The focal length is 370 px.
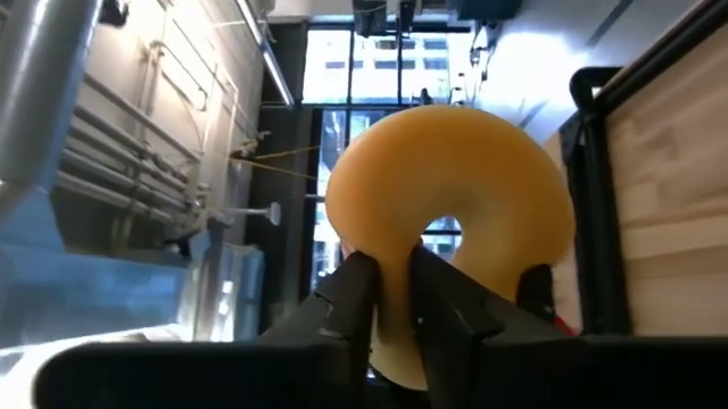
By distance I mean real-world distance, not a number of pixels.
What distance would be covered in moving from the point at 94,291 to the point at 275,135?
317.7cm

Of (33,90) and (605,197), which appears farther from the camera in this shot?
(33,90)

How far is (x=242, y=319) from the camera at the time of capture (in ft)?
13.445

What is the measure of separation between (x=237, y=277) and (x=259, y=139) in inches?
69.96

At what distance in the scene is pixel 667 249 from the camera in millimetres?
371

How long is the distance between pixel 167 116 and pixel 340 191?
358.7cm

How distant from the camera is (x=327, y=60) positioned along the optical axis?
4.732 metres

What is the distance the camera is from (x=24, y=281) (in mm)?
1530

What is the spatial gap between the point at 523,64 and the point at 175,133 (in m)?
3.010

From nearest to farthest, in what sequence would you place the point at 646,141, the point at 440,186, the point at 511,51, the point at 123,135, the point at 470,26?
the point at 440,186 < the point at 646,141 < the point at 123,135 < the point at 511,51 < the point at 470,26

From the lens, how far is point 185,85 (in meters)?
3.435

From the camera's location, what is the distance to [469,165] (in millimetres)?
103

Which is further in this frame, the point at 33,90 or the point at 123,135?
the point at 123,135

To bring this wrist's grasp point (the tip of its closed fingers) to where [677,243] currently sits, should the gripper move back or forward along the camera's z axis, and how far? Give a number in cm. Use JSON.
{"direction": "forward", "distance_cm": 24.9}

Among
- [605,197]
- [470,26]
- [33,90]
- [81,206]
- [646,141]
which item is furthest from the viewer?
[470,26]

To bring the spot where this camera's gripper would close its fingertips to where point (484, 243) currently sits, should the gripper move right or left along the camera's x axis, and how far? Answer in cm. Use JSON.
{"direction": "right", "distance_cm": 2.7}

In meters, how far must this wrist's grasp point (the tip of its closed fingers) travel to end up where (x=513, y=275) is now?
0.036

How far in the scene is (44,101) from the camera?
1.546 m

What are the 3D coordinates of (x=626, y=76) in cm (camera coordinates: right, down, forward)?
(30.3, -14.4, 42.0)

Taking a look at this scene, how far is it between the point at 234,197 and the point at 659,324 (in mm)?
4352

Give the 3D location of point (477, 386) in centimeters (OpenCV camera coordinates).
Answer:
(1.9, 3.1, 6.1)

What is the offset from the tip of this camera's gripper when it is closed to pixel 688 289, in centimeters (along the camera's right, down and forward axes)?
(29.6, 6.4, 23.5)

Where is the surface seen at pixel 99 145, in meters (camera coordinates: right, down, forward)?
(-1.749, -0.371, 2.437)

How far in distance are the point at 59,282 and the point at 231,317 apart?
2375 millimetres

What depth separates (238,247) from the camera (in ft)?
13.594

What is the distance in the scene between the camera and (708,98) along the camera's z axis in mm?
330

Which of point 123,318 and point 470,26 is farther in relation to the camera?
point 470,26
